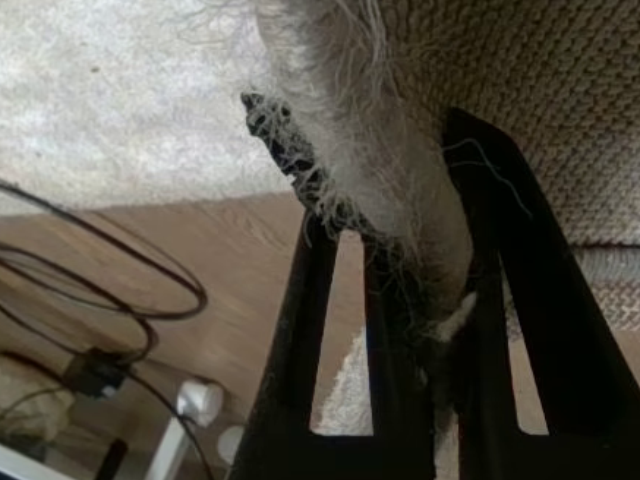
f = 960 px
how far past the spot at pixel 106,277 is the spot at pixel 131,448, depth-wise The distance from the camera to the spot at pixel 131,448 exceeds that to the spot at pixel 106,277 by 661 millimetres.
Depth of the spot at pixel 75,447 from the viewer? Relative to the camera, the spot at pixel 75,447 sits at a depth of 1496 millimetres.
Measure the straight-line distance from the spot at pixel 245,157 to the spot at pixel 131,448. The segment joining the spot at pixel 245,157 and the spot at pixel 131,448 has a length of 1059 millimetres.
I need to know which of the spot at pixel 119,375 and the spot at pixel 97,214 is farther from the camera. Depth comparison of the spot at pixel 119,375 and the spot at pixel 97,214: the farther is the spot at pixel 119,375.
What is the distance between the spot at pixel 119,375 and the spot at pixel 106,277, measured point to point? The distance of the spot at pixel 119,375 from the spot at pixel 106,277 is about 281 millimetres.
Order the spot at pixel 177,351 and the spot at pixel 245,157 by distance to the camera: which is closest? In the depth comparison of the spot at pixel 177,351 and the spot at pixel 245,157, the closer one is the spot at pixel 245,157.
